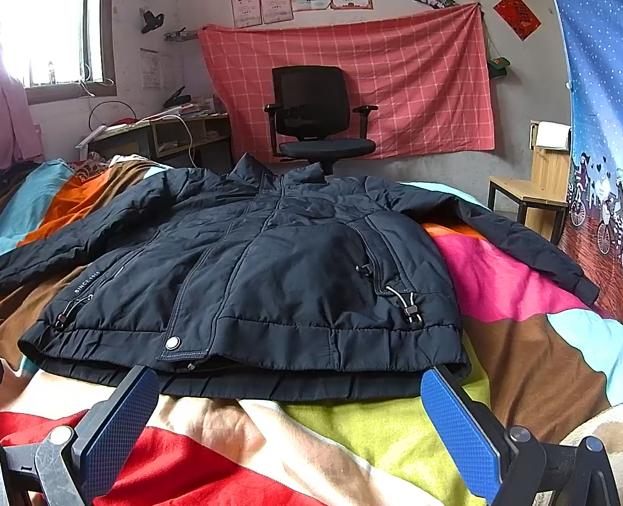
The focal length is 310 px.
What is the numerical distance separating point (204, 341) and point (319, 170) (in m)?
0.619

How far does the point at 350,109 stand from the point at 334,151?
1.876ft

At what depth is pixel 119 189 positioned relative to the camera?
68.1 cm

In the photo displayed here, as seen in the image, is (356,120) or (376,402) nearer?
(376,402)

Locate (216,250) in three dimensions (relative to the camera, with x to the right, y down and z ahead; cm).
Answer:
(-11.8, -0.4, 37.7)

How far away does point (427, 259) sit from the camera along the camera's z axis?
341 mm

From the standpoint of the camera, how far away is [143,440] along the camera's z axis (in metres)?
0.178

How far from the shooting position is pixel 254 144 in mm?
1975

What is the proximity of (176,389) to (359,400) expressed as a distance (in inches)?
6.33

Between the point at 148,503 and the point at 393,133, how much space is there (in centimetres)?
212.7

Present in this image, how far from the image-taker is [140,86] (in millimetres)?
1405

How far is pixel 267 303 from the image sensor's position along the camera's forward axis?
27.0cm

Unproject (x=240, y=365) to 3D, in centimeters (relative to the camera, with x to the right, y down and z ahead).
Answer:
(-5.8, 9.3, 24.5)

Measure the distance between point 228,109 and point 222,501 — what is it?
2116 mm

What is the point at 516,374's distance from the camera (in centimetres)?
24.1

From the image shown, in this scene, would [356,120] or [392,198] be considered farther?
[356,120]

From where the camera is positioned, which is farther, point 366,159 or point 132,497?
point 366,159

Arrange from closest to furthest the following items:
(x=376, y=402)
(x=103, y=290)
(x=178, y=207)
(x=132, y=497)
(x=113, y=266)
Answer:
(x=132, y=497) < (x=376, y=402) < (x=103, y=290) < (x=113, y=266) < (x=178, y=207)

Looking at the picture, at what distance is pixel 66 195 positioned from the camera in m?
0.676

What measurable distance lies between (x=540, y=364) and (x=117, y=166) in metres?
1.079

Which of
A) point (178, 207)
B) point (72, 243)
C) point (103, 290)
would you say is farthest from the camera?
point (178, 207)

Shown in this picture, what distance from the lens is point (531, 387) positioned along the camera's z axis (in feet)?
0.731

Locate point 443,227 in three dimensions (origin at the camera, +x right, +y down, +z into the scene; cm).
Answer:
(21.8, -4.5, 48.7)
